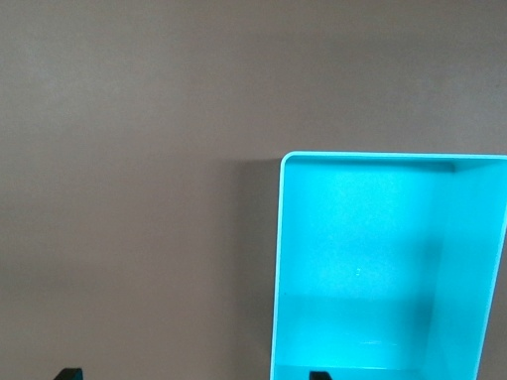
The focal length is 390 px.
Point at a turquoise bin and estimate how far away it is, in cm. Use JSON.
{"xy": [391, 238], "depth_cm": 50.7}
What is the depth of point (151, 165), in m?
0.510
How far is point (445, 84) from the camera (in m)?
0.469
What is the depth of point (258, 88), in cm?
48.1
